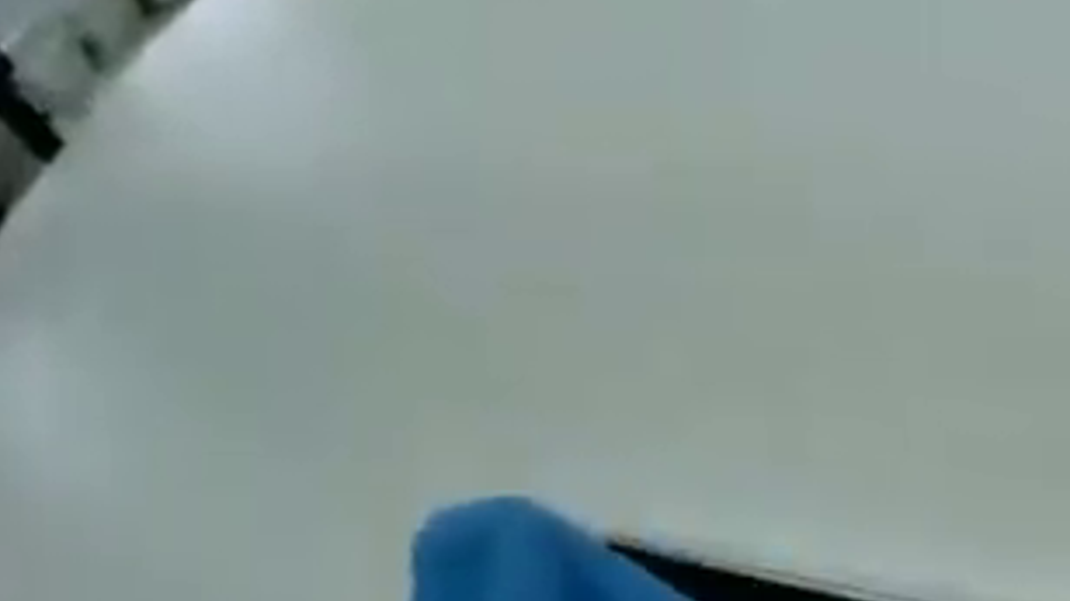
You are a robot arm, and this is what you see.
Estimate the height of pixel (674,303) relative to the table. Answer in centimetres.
Roughly 0.0 centimetres.
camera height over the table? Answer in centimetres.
Roughly 14.0 centimetres.
